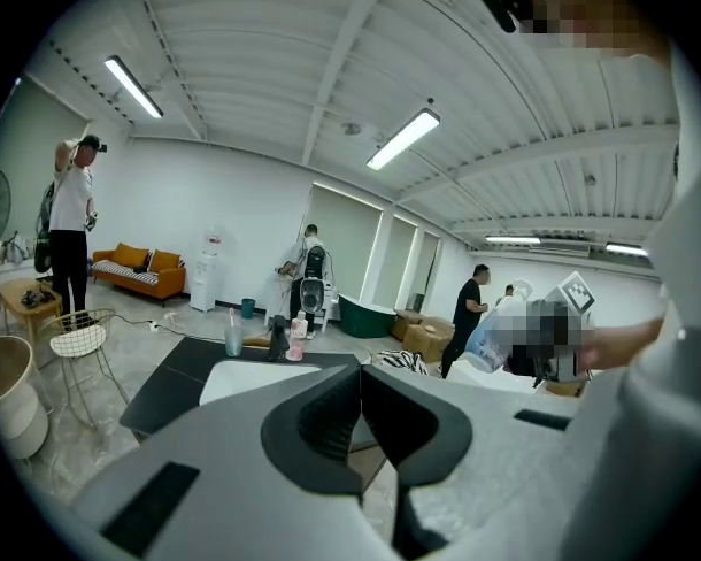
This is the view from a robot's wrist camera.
Does the point at x=355, y=232 sit beyond the 180 centimetres mark from the camera?
[A] No
[B] Yes
[B] Yes
How far is the point at x=445, y=221 from me, looking through this camera?
[A] 369 centimetres
[B] 886 centimetres
[C] 572 centimetres
[A] 369 centimetres
Check whether the distance from the camera to the point at x=359, y=305 exceeds 400 centimetres.
[A] No
[B] Yes
[A] No
Pick the farther one: the point at x=440, y=133 or the point at x=447, y=301.
[A] the point at x=440, y=133
[B] the point at x=447, y=301
[B] the point at x=447, y=301
